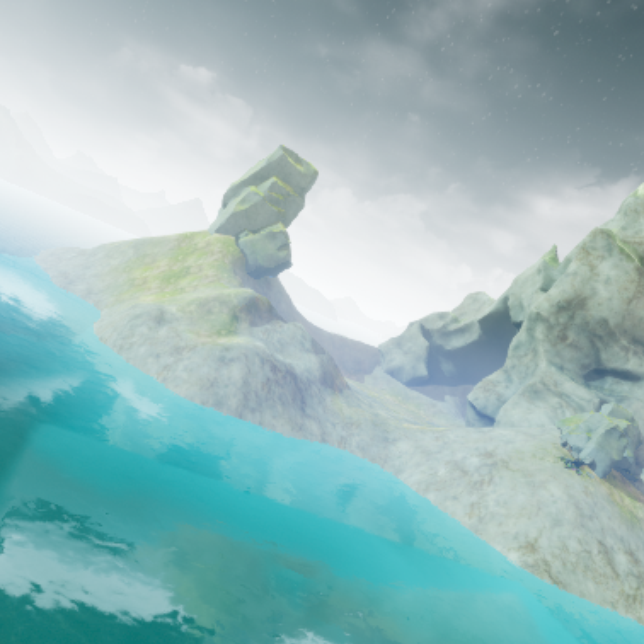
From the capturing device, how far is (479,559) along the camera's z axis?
35.7m

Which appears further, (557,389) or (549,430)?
(557,389)

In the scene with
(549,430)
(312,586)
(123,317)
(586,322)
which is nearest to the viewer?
(312,586)

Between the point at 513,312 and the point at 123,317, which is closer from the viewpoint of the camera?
the point at 123,317

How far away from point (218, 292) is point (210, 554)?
27375 millimetres

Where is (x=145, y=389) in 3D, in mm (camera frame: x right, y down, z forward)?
(-12807, 4903, 37720)

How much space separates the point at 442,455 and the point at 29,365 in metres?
33.3

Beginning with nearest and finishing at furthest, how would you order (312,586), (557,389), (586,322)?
(312,586) < (557,389) < (586,322)

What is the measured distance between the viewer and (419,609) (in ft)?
99.3

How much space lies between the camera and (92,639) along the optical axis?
68.8ft

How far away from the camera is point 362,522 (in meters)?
36.3

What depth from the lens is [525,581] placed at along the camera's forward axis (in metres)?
34.2

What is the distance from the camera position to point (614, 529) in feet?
130

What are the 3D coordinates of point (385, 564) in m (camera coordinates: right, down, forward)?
(3.60, 14.37, 31.92)

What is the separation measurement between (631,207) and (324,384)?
3609 cm

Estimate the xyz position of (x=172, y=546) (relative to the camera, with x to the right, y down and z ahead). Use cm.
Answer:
(-834, 1248, 2872)

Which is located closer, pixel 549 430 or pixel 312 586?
pixel 312 586

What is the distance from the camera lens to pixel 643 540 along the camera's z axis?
134 ft

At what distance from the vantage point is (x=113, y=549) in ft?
87.2

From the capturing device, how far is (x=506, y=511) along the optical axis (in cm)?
3878

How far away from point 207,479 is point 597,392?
37.9 meters

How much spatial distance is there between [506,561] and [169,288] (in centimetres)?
3959

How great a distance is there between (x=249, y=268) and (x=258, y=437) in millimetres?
30371
